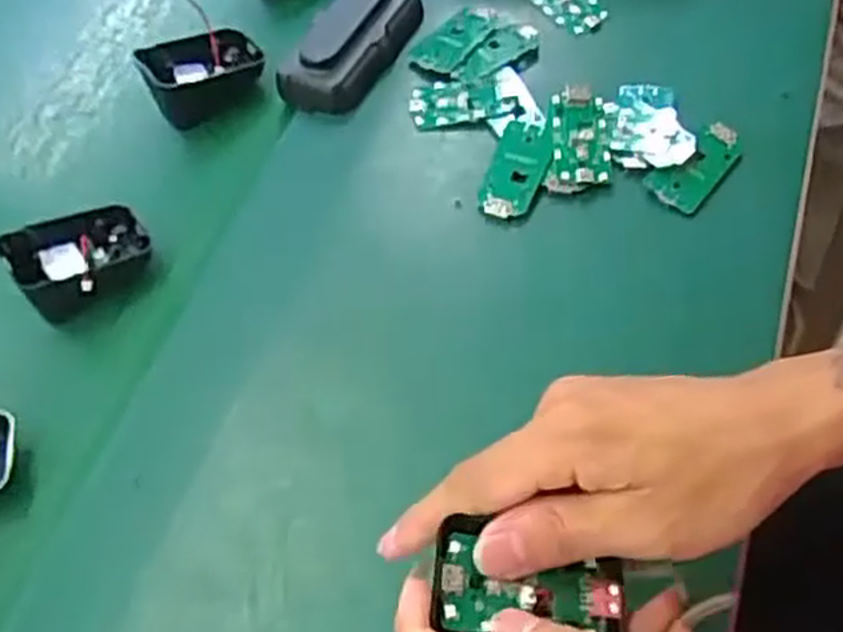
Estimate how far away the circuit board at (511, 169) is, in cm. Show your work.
Endpoints: (536, 118), (498, 221)
Actual span: about 6.1 cm
Apparent span = sqrt((536 - 498)^2 + (221 - 118)^2) = 110 px
Focal length: about 920 px
Depth = focal length * actual span / apparent span = 920 * 6.1 / 110 = 51.0 cm
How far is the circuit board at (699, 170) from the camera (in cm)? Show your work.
Endpoints: (654, 199), (737, 135)
Actual span: about 5.9 cm
Apparent span = sqrt((737 - 654)^2 + (199 - 135)^2) = 105 px
Depth = focal length * actual span / apparent span = 920 * 5.9 / 105 = 51.7 cm
